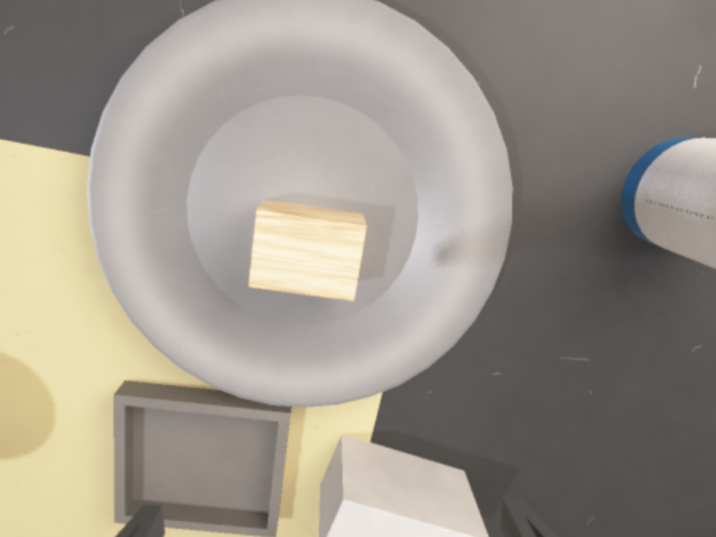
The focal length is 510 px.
Q1. How far does the plate at pixel (308, 140) lie from the point of view of this shot (inches)?
A1. 11.7 in.

Q2. What is the distance between the camera and pixel (134, 433) (inches)?
A2. 13.7 in.

Q3. How far is pixel (170, 57) from where the picture was taken (inches)?
A3. 10.6 in.

Q4. Which is more close to camera, pixel (532, 61) or pixel (51, 448)?
A4. Pixel (532, 61).

Q5. depth of the tray at pixel (199, 457)
In inches, please.
A5. 14.0 in.

Q6. Of the two, the block at pixel (307, 249) and pixel (583, 475), which is closest to the camera?
A6. The block at pixel (307, 249).

Q7. Pixel (51, 448) to pixel (134, 433), how far (inches)?
A7. 2.5 in.

Q8. Can you estimate how far the tray at pixel (199, 457) is from the plate at pixel (308, 140) (inches)?
A8. 9.2 in.

